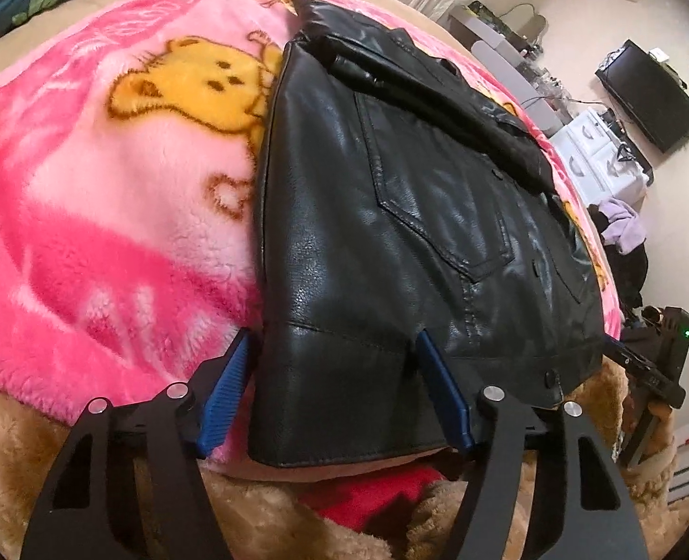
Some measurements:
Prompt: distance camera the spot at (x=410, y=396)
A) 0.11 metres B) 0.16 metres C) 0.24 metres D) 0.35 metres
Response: A

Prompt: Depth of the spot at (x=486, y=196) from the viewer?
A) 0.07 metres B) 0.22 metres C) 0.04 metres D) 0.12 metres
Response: B

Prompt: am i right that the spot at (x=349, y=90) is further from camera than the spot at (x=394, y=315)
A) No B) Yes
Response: B

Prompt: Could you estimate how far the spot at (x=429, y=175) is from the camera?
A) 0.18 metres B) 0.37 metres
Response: A

